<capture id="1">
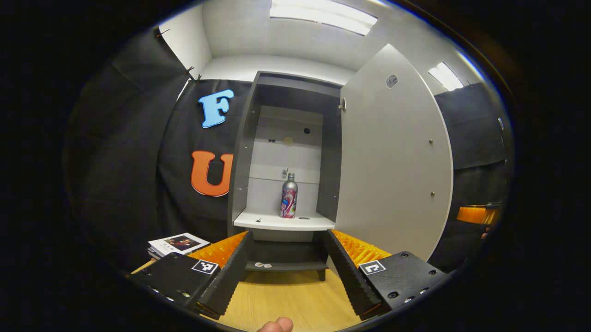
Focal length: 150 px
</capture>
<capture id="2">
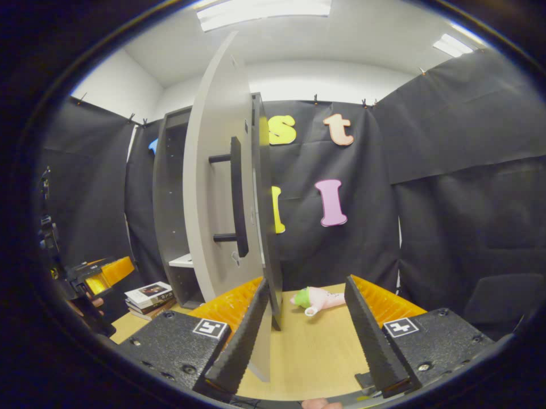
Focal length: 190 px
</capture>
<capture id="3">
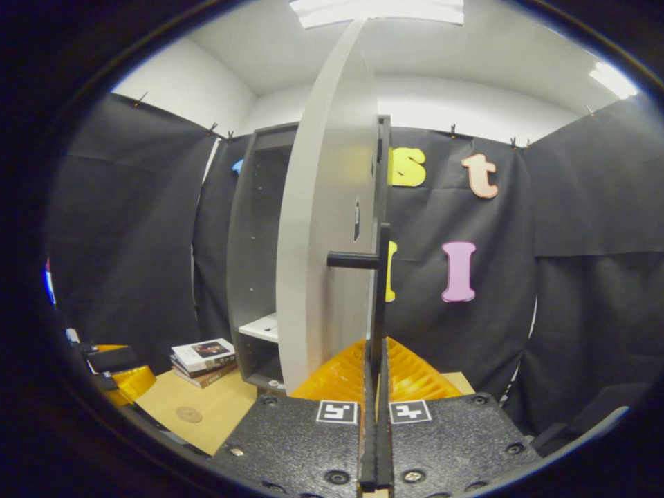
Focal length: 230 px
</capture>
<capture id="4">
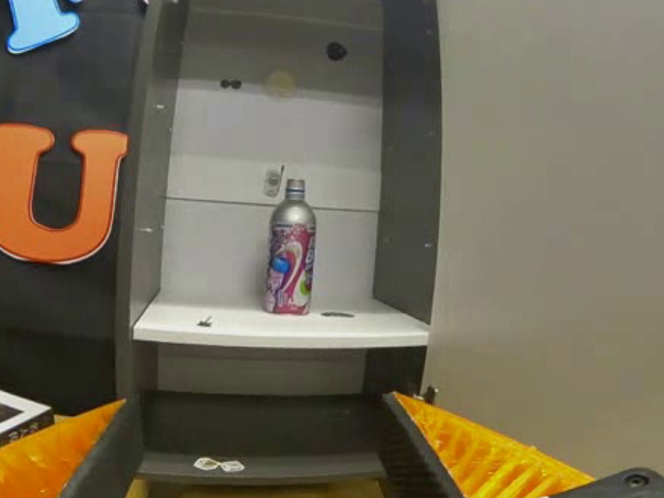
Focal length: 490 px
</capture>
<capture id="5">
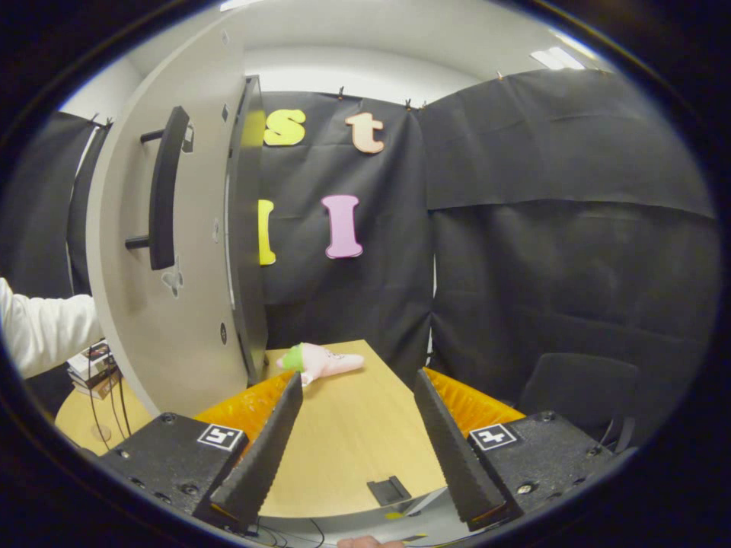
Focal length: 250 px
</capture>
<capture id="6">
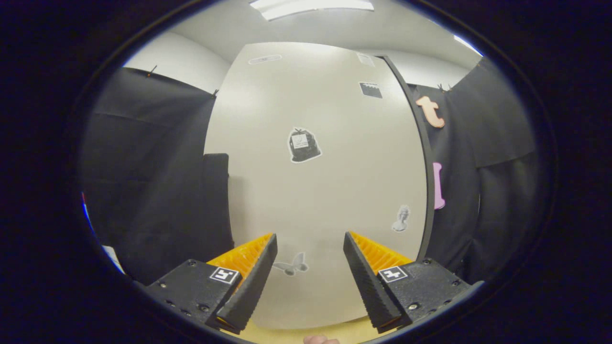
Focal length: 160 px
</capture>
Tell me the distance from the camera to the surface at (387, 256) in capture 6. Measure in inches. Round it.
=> Judging by eye, the surface at (387, 256) in capture 6 is 3 inches from the camera.
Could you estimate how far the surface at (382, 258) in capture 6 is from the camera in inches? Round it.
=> The estimated depth of the surface at (382, 258) in capture 6 from the camera is 3 inches.
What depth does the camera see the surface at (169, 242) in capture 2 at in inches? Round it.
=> Seen from the camera, the surface at (169, 242) in capture 2 lies at a depth of 10 inches.
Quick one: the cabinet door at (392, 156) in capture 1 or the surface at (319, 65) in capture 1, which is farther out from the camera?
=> For the surface at (319, 65) in capture 1 versus the cabinet door at (392, 156) in capture 1, the deeper object is the surface at (319, 65) in capture 1.
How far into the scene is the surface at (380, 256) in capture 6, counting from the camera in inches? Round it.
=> The surface at (380, 256) in capture 6 is at a depth of 3 inches.
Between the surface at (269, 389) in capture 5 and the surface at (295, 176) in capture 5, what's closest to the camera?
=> Out of the surface at (269, 389) in capture 5 and the surface at (295, 176) in capture 5, closest to the camera is the surface at (269, 389) in capture 5.
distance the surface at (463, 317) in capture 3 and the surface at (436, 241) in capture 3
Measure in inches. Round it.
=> The straight-line distance between the surface at (463, 317) in capture 3 and the surface at (436, 241) in capture 3 is 9 inches.
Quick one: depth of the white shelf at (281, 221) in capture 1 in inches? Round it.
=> The distance from the camera to the white shelf at (281, 221) in capture 1 is 18 inches.
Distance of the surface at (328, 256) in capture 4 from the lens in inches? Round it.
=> The distance from the camera to the surface at (328, 256) in capture 4 is 30 inches.
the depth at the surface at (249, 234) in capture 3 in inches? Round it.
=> In camera coordinates, the surface at (249, 234) in capture 3 has a depth of 11 inches.
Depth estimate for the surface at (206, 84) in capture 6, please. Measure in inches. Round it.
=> The camera sees the surface at (206, 84) in capture 6 at a depth of 37 inches.
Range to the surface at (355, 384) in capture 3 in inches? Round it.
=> Along the camera's viewing axis, the surface at (355, 384) in capture 3 is 3 inches out.
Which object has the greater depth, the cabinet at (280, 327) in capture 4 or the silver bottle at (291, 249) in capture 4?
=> Checking the cabinet at (280, 327) in capture 4 against the silver bottle at (291, 249) in capture 4, the farther from the camera turns out to be the silver bottle.
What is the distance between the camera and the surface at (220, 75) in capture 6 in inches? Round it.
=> The image puts the surface at (220, 75) in capture 6 at a depth of 39 inches.
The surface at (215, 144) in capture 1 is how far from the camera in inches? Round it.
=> The surface at (215, 144) in capture 1 is at a depth of 32 inches.
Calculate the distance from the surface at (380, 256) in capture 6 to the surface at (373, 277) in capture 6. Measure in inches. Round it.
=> The surface at (380, 256) in capture 6 and the surface at (373, 277) in capture 6 are 1 inch apart.
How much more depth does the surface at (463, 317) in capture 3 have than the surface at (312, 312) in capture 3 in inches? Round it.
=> Behind the surface at (312, 312) in capture 3, at a greater camera distance, sits the surface at (463, 317) in capture 3, by 13 inches.
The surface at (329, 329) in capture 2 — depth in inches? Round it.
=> The image puts the surface at (329, 329) in capture 2 at a depth of 9 inches.
